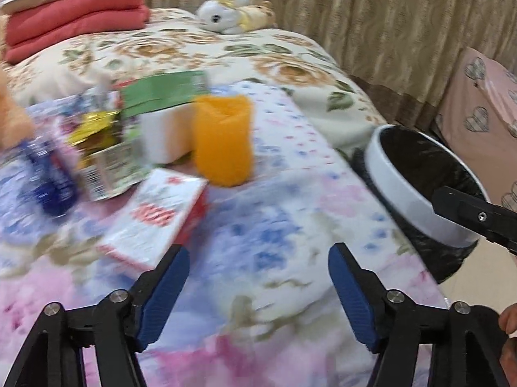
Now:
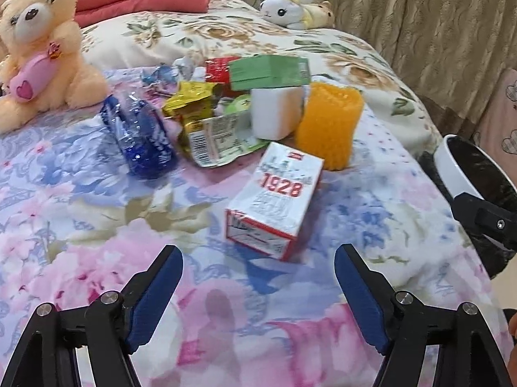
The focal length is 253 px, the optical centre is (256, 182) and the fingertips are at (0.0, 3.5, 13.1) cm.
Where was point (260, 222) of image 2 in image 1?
[125, 256]
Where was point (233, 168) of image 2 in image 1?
[128, 197]
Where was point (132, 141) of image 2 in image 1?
[38, 183]
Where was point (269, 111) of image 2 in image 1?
[155, 135]
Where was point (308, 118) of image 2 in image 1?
[197, 136]
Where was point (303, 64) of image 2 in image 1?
[199, 76]
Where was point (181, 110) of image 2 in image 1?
[85, 144]
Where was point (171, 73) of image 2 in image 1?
[85, 103]
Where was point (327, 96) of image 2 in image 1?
[206, 111]
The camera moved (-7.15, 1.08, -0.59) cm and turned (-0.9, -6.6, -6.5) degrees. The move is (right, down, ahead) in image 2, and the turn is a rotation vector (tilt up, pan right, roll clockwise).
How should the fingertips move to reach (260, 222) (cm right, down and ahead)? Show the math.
Match in image 1: (125, 256)
Lens distortion: too large to triangulate
Depth by eye ≈ 15.1 cm
Right of the camera = (x - centre x) × depth / focal length = (260 - 256) × 15.1 / 253 = 0.2 cm
Down from the camera = (y - centre y) × depth / focal length = (222 - 182) × 15.1 / 253 = 2.4 cm
From the fingertips = (right, down, depth) - fingertips = (0.2, 2.4, 15.1) - (0.0, 3.5, 13.1) = (0.2, -1.1, 2.0) cm
Between the fingers? no
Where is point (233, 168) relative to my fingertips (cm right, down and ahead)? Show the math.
Match in image 1: (128, 197)
Lens distortion: too large to triangulate
Depth by eye ≈ 22.6 cm
Right of the camera = (x - centre x) × depth / focal length = (233 - 256) × 22.6 / 253 = -2.1 cm
Down from the camera = (y - centre y) × depth / focal length = (168 - 182) × 22.6 / 253 = -1.3 cm
From the fingertips = (right, down, depth) - fingertips = (-2.1, -1.3, 22.6) - (0.0, 3.5, 13.1) = (-2.1, -4.8, 9.5) cm
Between the fingers? no
